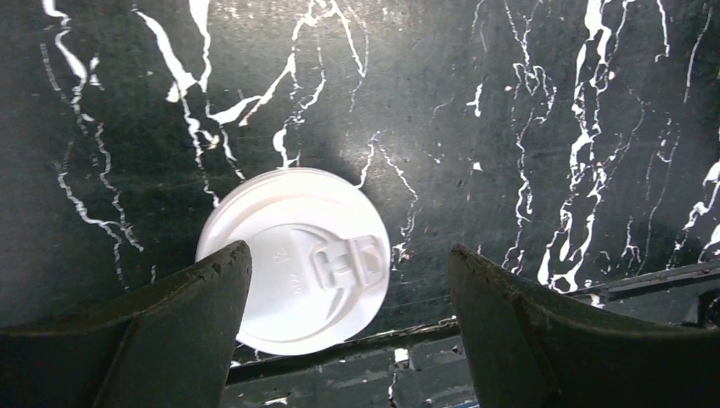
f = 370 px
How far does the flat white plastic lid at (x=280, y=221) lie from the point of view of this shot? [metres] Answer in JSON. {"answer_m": 0.156}
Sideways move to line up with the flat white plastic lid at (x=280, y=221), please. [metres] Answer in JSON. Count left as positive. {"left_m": 0.028}
